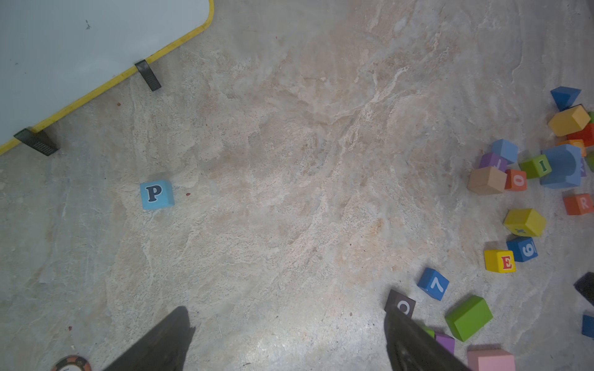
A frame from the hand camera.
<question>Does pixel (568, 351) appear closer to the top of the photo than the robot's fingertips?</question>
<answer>No.</answer>
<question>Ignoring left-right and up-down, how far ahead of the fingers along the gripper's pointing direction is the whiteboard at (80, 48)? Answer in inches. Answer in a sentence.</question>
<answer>Depth-wise, along the approach, the whiteboard at (80, 48) lies in front of the fingers by 7.6 inches.</answer>
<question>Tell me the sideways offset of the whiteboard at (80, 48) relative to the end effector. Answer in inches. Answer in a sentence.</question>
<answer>To line the gripper up with the whiteboard at (80, 48), it needs to move 8.4 inches left.</answer>
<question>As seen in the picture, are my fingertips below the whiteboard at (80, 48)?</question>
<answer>Yes.</answer>
